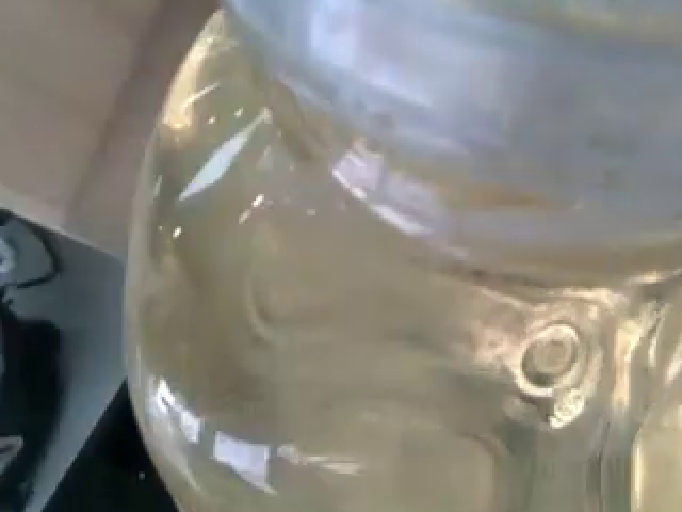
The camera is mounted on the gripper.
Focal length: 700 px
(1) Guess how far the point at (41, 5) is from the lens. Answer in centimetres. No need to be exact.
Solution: 82 centimeters
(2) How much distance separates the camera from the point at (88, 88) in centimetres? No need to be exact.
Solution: 87 centimeters
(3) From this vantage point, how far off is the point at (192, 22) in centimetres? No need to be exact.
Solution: 83 centimeters
